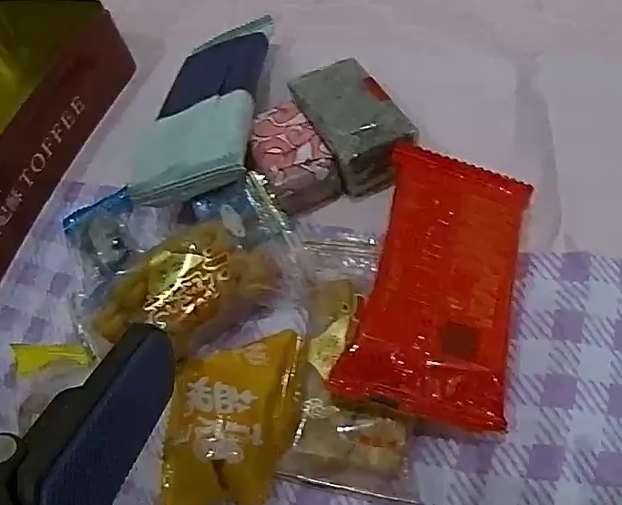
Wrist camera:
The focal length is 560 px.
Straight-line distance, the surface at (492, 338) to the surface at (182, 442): 0.11 m.
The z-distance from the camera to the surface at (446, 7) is 0.30 m.
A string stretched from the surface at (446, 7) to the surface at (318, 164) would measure 0.15 m.
